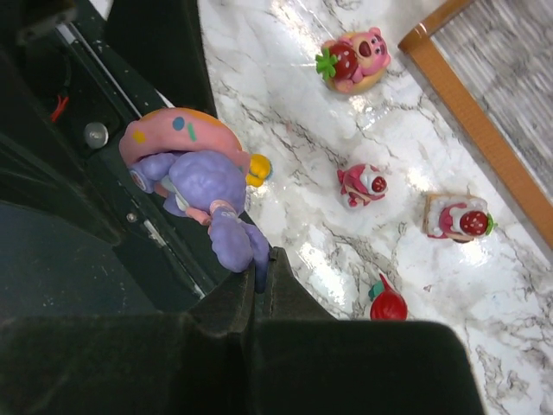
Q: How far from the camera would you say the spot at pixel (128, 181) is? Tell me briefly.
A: Depth: 39.0 cm.
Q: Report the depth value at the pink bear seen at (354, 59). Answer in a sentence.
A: The camera is 28.6 cm from the pink bear seen at (354, 59).
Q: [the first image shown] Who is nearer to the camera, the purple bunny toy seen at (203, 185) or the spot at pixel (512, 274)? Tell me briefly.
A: Looks like the purple bunny toy seen at (203, 185).
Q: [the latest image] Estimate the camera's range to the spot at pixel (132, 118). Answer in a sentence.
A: The depth is 38.1 cm.
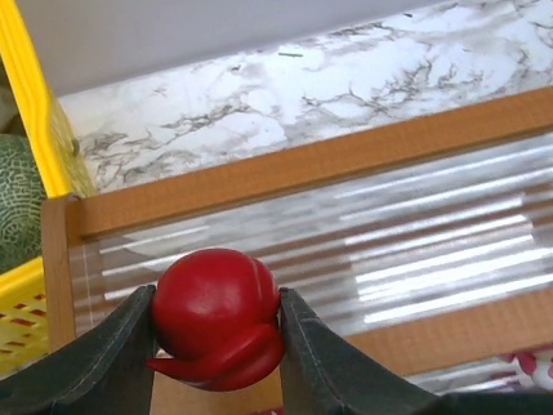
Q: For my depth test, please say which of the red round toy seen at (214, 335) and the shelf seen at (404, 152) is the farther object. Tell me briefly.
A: Looks like the shelf.
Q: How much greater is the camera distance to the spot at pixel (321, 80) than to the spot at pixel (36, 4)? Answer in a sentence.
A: It's 10.5 cm farther away.
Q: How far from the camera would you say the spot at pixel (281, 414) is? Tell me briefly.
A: Close to 26.7 cm.
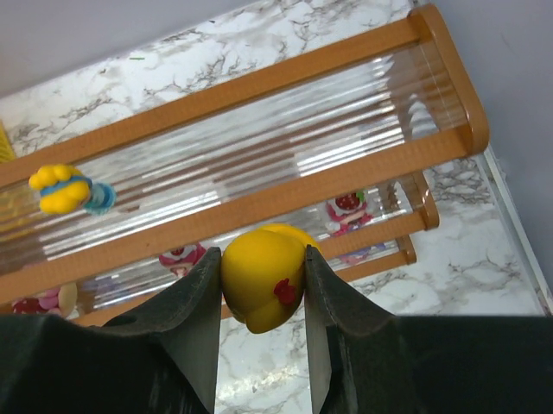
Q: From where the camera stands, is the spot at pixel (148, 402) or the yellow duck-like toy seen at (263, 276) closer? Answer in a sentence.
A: The closer one is the spot at pixel (148, 402).
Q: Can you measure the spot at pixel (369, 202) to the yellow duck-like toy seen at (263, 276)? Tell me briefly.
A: Close to 21.8 cm.
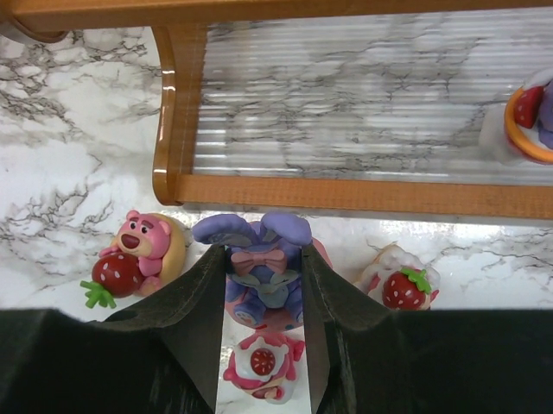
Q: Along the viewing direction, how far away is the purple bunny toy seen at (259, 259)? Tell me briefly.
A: Depth: 13.2 cm.
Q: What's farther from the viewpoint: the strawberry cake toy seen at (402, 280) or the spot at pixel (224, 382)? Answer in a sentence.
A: The spot at pixel (224, 382) is more distant.
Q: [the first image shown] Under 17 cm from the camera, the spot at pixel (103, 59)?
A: no
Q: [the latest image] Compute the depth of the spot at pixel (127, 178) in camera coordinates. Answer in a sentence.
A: Its depth is about 27.6 cm.
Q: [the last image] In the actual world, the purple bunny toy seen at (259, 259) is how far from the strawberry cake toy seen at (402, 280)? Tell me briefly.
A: Approximately 7.9 cm.
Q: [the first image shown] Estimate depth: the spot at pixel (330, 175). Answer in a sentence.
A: Its depth is about 35.1 cm.
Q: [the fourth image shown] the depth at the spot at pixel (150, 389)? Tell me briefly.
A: 6.1 cm or so.
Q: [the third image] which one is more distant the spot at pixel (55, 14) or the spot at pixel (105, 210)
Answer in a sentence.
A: The spot at pixel (55, 14) is farther.
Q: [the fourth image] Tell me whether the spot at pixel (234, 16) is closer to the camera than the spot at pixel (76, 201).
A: yes
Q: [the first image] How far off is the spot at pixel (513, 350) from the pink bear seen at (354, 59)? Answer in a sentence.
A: I'd say 33.0 cm.
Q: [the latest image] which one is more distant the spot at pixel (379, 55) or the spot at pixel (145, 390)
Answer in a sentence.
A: The spot at pixel (379, 55) is further away.
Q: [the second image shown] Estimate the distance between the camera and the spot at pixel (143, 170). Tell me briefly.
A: Roughly 55.9 cm from the viewpoint.
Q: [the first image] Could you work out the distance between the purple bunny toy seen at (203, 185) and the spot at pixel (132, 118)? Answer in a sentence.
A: That's roughly 29.8 cm.
